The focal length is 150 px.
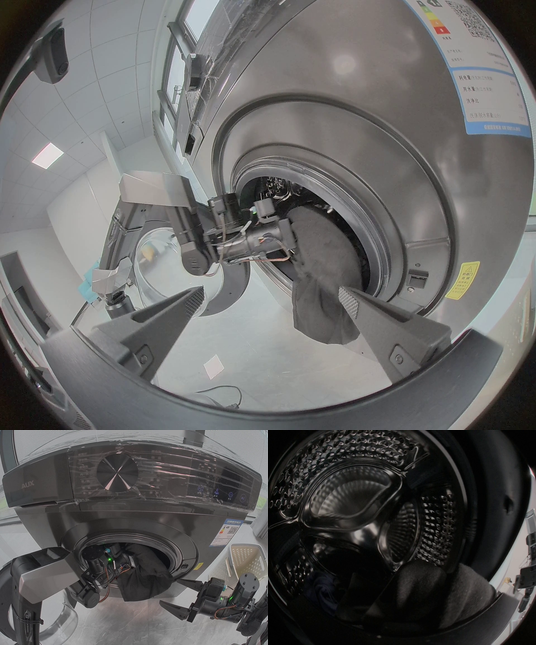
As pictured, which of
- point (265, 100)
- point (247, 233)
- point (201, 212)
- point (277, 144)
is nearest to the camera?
point (265, 100)

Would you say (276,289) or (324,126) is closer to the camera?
(324,126)

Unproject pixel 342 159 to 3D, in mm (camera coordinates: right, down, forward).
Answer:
(62, -46, 108)

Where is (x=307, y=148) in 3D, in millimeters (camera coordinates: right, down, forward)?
(37, -62, 127)

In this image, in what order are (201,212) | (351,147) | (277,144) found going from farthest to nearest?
1. (201,212)
2. (277,144)
3. (351,147)

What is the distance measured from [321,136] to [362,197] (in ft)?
0.206

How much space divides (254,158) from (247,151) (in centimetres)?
1.6

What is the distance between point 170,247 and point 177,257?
3.6cm

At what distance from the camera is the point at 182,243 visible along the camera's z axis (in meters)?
0.213

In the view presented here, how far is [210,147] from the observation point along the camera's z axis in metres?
0.244

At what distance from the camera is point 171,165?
2.927m

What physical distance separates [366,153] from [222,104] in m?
0.175

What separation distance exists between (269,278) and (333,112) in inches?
18.98

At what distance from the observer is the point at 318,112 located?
9.5cm

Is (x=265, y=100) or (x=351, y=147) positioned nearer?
(x=351, y=147)

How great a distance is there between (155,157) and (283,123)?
4.271 m

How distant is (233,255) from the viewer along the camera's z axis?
0.756 ft

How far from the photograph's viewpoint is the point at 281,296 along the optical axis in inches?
19.79

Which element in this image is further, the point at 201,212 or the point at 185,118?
the point at 201,212

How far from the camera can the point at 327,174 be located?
0.416 ft

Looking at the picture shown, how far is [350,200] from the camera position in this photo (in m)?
0.121

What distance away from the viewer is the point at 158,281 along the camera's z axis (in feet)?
1.246

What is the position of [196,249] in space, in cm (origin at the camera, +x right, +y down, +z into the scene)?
(-11.2, 5.4, 21.1)
